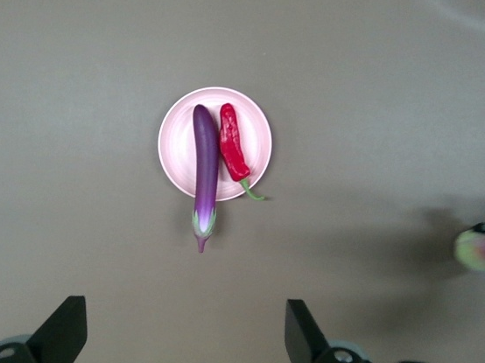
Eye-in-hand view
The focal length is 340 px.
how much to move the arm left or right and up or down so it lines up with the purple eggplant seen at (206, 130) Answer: 0.7 centimeters to the right and 12.7 centimeters up should do it.
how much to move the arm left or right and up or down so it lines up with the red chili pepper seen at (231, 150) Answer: 5.0 centimeters to the right and 9.5 centimeters up should do it.
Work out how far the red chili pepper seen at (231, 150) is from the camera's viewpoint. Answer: Looks like 58.1 centimeters.
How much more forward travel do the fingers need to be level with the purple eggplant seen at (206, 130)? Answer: 41.9 centimeters in the pointing direction.
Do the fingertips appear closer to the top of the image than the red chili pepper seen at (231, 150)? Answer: No.
